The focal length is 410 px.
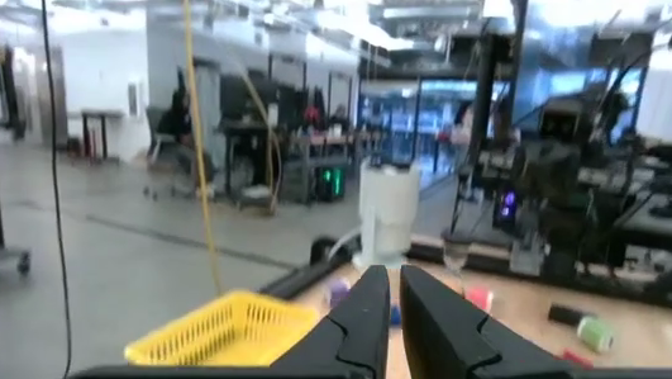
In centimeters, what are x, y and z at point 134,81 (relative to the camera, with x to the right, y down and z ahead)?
(-269.9, -144.2, 567.2)

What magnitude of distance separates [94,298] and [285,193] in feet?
8.706

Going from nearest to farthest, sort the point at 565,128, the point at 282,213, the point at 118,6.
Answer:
the point at 565,128
the point at 282,213
the point at 118,6

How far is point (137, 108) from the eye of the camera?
18.789 ft

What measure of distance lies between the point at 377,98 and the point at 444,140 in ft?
3.043

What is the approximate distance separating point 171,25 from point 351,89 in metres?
2.516

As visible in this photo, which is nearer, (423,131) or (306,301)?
(306,301)

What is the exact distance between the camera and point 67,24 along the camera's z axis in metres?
5.595

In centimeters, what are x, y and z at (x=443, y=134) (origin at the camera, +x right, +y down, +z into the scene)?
(123.1, -61.8, 466.0)

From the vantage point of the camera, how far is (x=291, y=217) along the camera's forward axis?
4.191 m

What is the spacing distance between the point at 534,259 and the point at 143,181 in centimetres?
545.0

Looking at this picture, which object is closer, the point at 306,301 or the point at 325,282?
the point at 306,301

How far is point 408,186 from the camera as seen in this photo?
2.312 ft

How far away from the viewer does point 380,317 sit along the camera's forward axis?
0.074 meters

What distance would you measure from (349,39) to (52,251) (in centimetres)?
374.2

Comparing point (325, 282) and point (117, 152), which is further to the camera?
point (117, 152)

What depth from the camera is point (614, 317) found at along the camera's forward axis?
1.878ft

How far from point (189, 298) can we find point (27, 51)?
4178 millimetres

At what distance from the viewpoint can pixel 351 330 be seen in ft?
0.223

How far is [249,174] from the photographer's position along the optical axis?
4627mm

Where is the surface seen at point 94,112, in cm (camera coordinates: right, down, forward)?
(-332.1, -105.8, 580.7)

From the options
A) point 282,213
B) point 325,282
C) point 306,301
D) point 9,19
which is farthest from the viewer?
point 9,19

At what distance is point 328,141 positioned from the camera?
4901 millimetres
